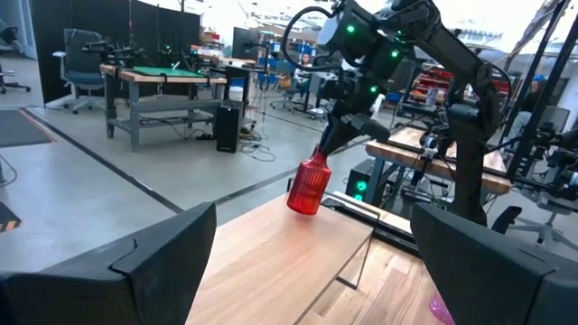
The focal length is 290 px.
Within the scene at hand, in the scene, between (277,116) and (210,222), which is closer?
(210,222)

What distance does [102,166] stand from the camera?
2.801 metres

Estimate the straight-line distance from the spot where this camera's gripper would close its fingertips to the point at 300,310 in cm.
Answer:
28.3

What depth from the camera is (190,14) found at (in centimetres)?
451.8

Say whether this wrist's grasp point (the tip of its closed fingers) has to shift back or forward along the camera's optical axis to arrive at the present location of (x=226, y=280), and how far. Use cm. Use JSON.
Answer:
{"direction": "forward", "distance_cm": 26.4}

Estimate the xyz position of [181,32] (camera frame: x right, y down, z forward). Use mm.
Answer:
(-1692, -2053, 4514)

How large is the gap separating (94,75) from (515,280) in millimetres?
4931

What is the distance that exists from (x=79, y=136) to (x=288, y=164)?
2.514m

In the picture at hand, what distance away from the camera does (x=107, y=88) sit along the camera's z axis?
137.98 inches

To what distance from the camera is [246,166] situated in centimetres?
338.5

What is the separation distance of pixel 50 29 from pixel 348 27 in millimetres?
5034

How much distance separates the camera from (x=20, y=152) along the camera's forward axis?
2812mm

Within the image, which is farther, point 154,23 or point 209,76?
point 154,23

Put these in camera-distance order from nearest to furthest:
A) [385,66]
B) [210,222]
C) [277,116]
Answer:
[210,222] → [385,66] → [277,116]

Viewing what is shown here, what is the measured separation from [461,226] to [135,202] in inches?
101.42

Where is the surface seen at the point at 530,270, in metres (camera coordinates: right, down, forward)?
(0.050, 0.022, 0.060)

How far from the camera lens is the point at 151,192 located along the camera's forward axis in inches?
98.28

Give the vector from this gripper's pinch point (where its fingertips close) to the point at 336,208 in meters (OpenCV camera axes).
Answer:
(0.130, 0.113, 0.788)

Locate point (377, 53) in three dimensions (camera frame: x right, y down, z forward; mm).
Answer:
(130, -168, 439)

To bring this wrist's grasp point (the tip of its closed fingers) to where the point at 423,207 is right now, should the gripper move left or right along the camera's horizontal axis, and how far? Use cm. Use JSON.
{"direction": "right", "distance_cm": 3.5}

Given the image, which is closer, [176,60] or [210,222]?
[210,222]

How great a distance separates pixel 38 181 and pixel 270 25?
13.888 feet

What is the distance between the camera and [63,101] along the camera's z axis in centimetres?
425.2

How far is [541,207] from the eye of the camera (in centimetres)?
241.7

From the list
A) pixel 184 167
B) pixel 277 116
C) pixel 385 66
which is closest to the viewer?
pixel 385 66

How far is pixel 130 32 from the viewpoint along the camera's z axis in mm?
4081

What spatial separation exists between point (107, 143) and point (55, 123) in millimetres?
999
